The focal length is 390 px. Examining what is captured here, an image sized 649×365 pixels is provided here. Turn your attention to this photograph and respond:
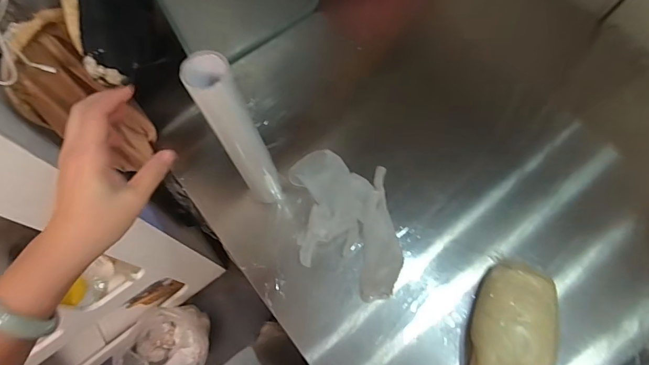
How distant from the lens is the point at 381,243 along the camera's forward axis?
0.60 metres

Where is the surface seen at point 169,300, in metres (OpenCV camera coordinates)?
(-0.532, 0.406, 1.338)

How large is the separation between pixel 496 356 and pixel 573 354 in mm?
1167

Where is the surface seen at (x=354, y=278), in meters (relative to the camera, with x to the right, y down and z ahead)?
(0.045, 0.146, 0.593)

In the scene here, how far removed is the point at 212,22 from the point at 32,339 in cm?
60.5

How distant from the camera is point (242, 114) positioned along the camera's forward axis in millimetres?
447

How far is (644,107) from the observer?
0.71 meters

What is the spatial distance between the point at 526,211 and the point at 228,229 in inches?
47.72

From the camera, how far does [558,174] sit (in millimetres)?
1407

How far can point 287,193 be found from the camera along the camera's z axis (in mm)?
658

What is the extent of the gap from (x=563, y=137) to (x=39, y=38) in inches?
57.33

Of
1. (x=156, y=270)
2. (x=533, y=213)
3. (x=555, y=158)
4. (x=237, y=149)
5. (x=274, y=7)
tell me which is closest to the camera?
(x=237, y=149)

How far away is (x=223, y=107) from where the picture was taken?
40.0cm

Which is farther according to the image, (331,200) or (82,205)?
(331,200)

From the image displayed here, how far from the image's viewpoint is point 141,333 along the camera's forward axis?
4.208ft

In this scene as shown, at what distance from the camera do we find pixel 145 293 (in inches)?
49.78

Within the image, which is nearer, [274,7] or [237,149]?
[237,149]

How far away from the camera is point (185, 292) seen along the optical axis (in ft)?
4.45

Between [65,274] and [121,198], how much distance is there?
0.07 metres

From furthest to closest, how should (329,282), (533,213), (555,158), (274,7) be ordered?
(533,213), (555,158), (274,7), (329,282)

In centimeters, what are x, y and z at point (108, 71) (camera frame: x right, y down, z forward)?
(-24.9, -12.8, 44.9)

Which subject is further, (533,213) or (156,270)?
(533,213)

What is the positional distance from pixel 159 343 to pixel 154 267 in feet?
0.96
